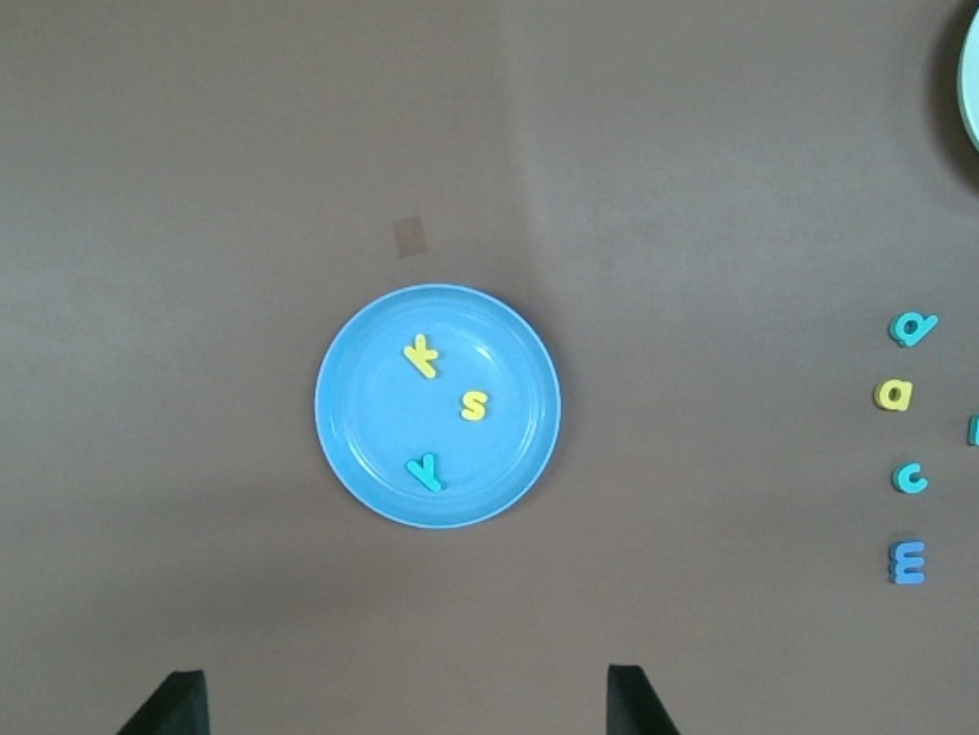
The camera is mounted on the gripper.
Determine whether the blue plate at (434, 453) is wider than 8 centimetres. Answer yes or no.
Yes
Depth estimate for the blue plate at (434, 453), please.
56.5 centimetres
